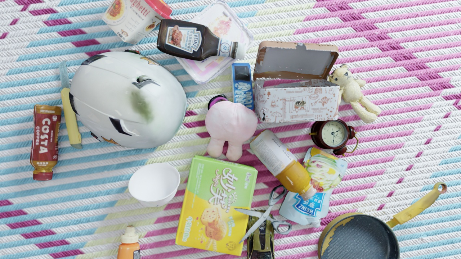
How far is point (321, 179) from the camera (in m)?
0.795
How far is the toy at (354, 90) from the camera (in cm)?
80.2
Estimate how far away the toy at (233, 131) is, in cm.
77.6
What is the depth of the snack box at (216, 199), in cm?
78.7
